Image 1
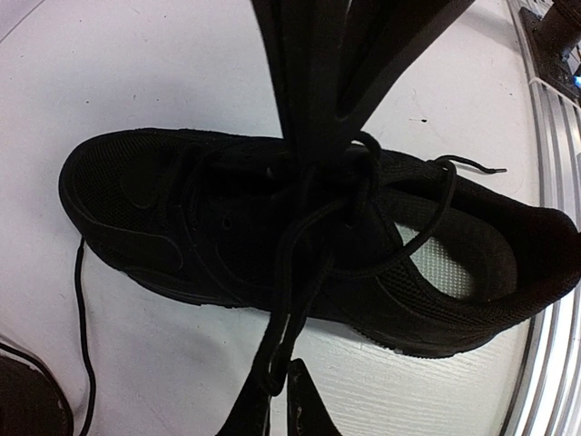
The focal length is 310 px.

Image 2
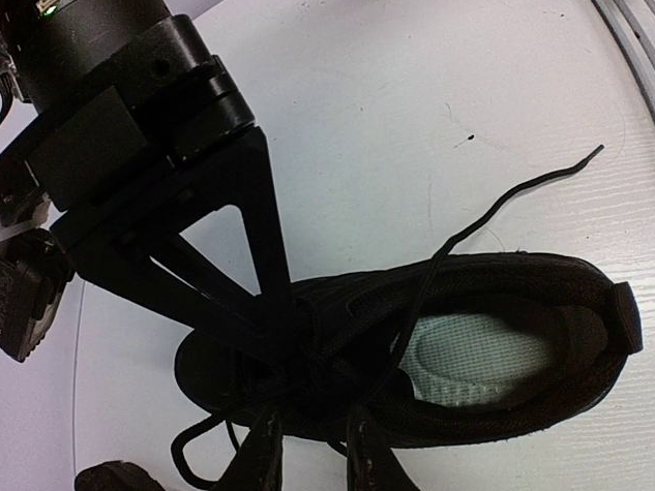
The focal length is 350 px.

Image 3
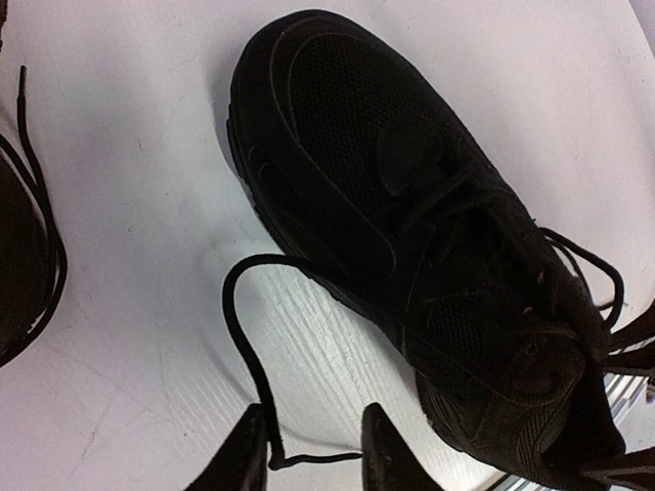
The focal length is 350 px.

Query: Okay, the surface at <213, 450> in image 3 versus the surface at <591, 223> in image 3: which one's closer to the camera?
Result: Should be the surface at <213, 450> in image 3.
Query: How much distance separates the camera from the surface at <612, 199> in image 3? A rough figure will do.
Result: Around 25 cm.
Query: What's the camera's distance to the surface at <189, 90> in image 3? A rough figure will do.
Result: 16 cm or so.
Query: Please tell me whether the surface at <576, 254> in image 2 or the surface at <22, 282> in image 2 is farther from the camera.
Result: Probably the surface at <576, 254> in image 2.
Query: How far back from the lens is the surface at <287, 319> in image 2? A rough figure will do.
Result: Maybe 12 cm.
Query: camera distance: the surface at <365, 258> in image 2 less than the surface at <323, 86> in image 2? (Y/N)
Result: Y
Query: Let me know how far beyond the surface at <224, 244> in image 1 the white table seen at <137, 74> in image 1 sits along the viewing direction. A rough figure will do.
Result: The white table seen at <137, 74> in image 1 sits 13 cm further back.
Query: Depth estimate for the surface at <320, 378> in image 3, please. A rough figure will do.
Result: It's about 18 cm away.
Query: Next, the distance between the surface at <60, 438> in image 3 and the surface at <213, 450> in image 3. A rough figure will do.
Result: Straight line: 9 cm.
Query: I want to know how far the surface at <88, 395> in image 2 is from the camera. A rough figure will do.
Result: Approximately 41 cm.
